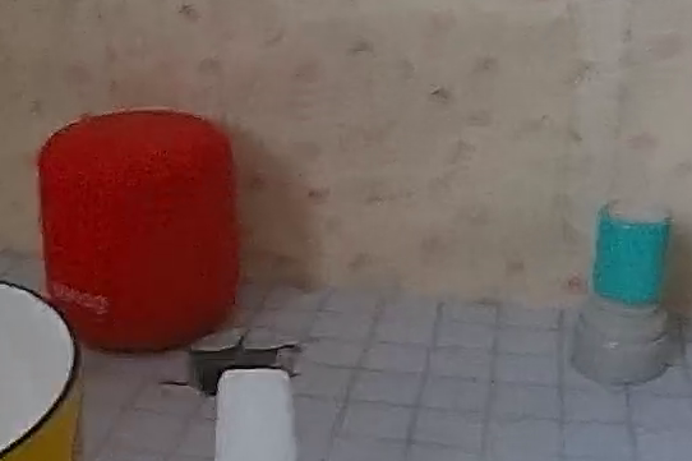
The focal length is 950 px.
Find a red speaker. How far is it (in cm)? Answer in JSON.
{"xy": [134, 189], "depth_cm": 33.9}
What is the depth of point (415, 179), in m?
0.39
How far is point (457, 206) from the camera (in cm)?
39.5
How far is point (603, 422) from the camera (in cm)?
32.8
